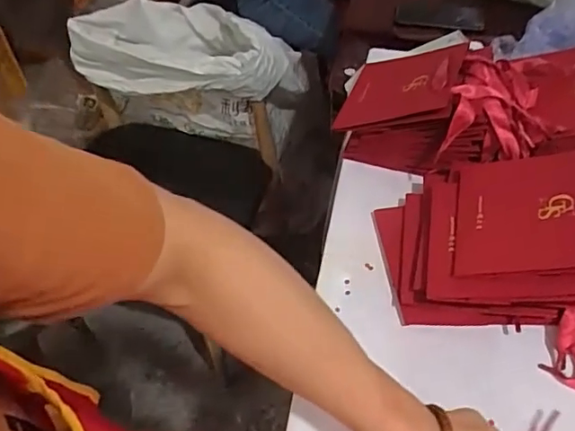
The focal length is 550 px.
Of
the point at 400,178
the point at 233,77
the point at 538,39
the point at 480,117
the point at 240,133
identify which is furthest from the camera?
the point at 240,133

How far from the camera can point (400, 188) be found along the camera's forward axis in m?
0.623

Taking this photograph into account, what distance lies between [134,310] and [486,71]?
123.1 cm

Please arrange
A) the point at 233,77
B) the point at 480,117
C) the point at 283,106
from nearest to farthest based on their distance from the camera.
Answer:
1. the point at 480,117
2. the point at 233,77
3. the point at 283,106

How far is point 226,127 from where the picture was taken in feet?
4.385

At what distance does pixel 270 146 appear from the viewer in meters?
1.371

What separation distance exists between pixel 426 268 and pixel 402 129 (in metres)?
0.175

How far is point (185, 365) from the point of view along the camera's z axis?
1.495m

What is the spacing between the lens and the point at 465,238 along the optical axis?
19.85 inches

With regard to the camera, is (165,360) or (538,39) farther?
(165,360)

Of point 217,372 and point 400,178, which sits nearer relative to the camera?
point 400,178

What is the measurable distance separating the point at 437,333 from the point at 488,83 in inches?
10.96

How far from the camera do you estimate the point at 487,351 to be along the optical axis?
0.499 meters

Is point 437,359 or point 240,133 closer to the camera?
point 437,359

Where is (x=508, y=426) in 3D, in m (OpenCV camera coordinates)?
(0.197, 0.188, 0.478)

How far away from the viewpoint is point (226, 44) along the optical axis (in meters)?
1.377

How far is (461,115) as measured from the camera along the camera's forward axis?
1.804ft

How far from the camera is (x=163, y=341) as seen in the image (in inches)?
60.38

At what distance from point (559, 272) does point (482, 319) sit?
92mm

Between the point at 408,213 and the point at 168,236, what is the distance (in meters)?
0.350

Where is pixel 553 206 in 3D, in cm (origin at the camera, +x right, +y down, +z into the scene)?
(24.0, -0.8, 48.0)

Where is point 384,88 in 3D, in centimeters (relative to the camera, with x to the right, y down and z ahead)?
(11.7, -15.4, 65.7)

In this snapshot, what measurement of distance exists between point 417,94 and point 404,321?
25.7 centimetres
